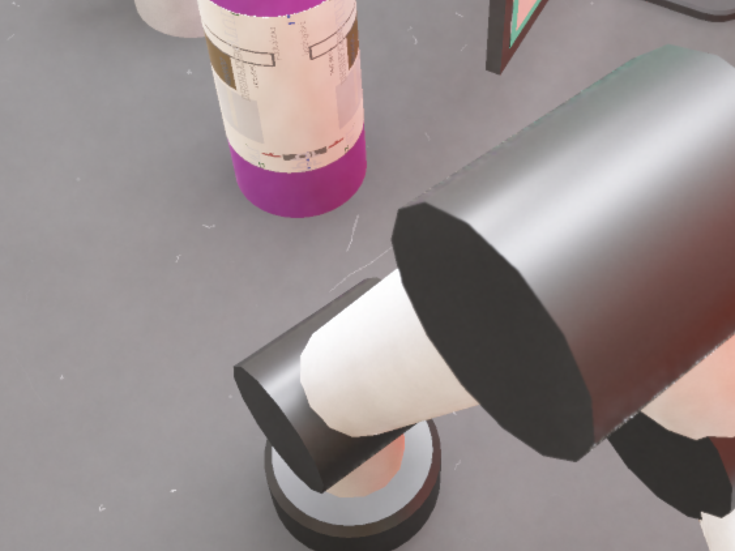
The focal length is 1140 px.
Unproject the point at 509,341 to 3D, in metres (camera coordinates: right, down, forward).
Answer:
(0.028, 0.013, 0.221)

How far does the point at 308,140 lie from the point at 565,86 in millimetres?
187

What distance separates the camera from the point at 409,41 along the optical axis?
0.718 metres

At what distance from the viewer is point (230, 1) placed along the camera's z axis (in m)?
0.517

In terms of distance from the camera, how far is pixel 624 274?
205 millimetres

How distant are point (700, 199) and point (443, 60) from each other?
1.672 ft

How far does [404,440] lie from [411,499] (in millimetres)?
26

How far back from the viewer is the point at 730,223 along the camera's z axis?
0.701 ft

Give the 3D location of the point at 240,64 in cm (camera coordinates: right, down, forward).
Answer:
(-6.0, -10.1, 55.0)

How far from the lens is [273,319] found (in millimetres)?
606

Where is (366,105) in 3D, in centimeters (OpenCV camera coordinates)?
(-0.1, -10.3, 68.9)

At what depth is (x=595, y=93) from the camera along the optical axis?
23.2 centimetres

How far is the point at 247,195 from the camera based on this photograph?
0.648m

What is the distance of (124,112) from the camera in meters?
0.693

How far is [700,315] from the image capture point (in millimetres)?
214

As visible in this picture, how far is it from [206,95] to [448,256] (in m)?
0.499

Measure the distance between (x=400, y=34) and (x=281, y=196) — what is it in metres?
0.159
